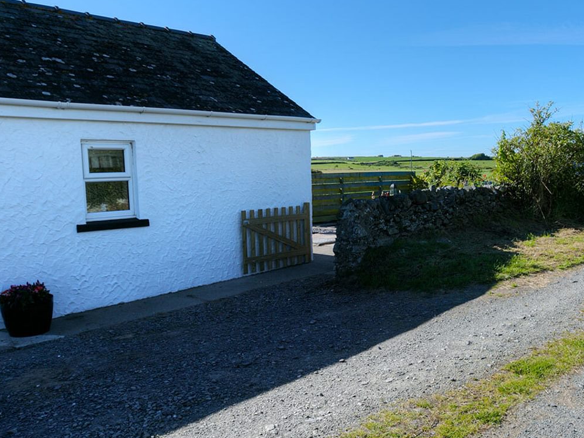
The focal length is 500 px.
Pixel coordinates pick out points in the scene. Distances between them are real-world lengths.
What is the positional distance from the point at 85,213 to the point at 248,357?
384cm

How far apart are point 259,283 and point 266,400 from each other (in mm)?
4694

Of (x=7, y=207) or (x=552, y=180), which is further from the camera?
(x=552, y=180)

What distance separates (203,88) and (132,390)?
20.6 ft

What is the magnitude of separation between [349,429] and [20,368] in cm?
393

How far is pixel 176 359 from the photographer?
5.85 meters

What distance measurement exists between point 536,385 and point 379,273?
14.5 feet

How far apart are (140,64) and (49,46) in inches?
55.5

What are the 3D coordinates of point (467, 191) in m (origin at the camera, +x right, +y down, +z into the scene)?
(4.19, -0.65, 11.40)

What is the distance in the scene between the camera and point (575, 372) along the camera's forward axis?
4273 millimetres

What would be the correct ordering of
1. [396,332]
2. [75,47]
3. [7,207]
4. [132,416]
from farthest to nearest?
[75,47] → [7,207] → [396,332] → [132,416]

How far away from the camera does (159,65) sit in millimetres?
9971

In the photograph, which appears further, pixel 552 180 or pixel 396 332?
pixel 552 180

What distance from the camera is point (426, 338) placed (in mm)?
5627

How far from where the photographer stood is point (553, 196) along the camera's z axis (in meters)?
12.0

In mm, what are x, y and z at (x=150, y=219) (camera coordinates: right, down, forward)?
(-2231, -14, 8753)

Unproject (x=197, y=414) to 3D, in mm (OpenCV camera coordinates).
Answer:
(-752, 1639, 4493)

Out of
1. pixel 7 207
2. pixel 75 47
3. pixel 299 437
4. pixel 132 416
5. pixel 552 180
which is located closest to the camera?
pixel 299 437

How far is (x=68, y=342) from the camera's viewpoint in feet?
22.4

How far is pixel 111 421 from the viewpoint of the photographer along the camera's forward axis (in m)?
4.53

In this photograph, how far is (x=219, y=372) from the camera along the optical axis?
5.40 metres

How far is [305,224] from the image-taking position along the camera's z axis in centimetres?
1072

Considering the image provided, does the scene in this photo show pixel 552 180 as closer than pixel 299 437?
No
